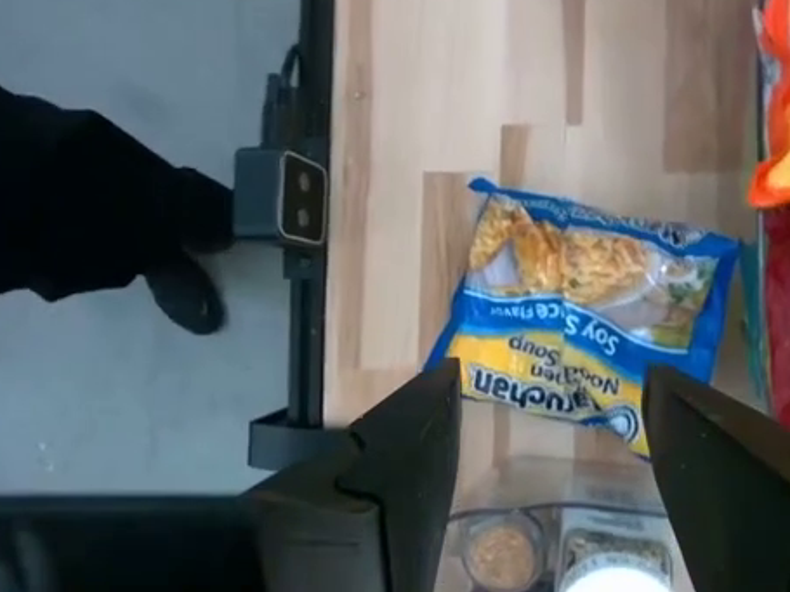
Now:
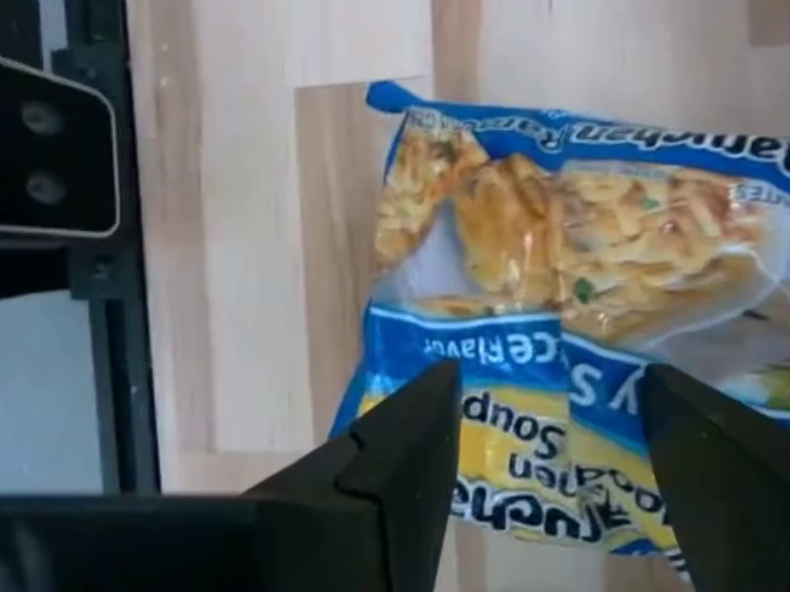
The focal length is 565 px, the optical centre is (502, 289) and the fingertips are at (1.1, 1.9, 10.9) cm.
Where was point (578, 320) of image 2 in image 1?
[570, 296]
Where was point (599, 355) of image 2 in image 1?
[579, 311]
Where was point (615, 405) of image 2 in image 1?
[584, 334]
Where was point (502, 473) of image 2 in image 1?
[527, 374]
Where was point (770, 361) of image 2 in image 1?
[654, 322]
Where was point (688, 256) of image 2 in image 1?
[618, 271]
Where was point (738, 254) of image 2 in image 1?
[638, 271]
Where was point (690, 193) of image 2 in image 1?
[621, 245]
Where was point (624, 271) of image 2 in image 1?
[592, 276]
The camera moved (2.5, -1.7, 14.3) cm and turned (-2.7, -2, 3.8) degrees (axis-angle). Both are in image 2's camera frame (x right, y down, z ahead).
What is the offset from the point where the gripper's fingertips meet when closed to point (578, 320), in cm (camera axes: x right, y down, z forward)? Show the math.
In image 1: (570, 296)
Lens distortion: small
With the camera's turn undone = (570, 296) rotated by (2.7, 2, -3.8) degrees = (590, 264)
Parallax in y = 264 − 320 = -56 px
Pixels from centre = 264 − 289 = -25 px
Depth = (focal length × move down − pixels from centre × move ahead) / parallax = (565 × (-1.7) − (-25) × 14.3) / (-56) = (-960.5 − (-357.5)) / (-56) = -603 / (-56) = 10.8 cm
Right of the camera = (x − centre x) × depth / focal length = (578 − 502) × 10.8 / 565 = 1.5 cm
Down from the camera = (y − centre y) × depth / focal length = (320 − 289) × 10.8 / 565 = 0.6 cm
From the fingertips = (right, down, depth) − fingertips = (1.5, 0.6, 10.8) − (1.1, 1.9, 10.9) = (0.4, -1.3, -0.1) cm
Would the fingertips close on that exact spot? maybe
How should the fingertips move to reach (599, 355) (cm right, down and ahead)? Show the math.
In image 1: (579, 311)
Lens distortion: small
With the camera's turn undone = (579, 311) rotated by (2.7, 2, -3.8) degrees = (600, 279)
Parallax in y = 279 − 355 = -76 px
Pixels from centre = 279 − 289 = -10 px
Depth = (focal length × move down − pixels from centre × move ahead) / parallax = (565 × (-1.7) − (-10) × 14.3) / (-76) = (-960.5 − (-143)) / (-76) = -817.5 / (-76) = 10.8 cm
Right of the camera = (x − centre x) × depth / focal length = (599 − 502) × 10.8 / 565 = 1.9 cm
Down from the camera = (y − centre y) × depth / focal length = (355 − 289) × 10.8 / 565 = 1.3 cm
From the fingertips = (right, down, depth) − fingertips = (1.9, 1.3, 10.8) − (1.1, 1.9, 10.9) = (0.8, -0.6, -0.1) cm
Would the fingertips close on that exact spot? yes
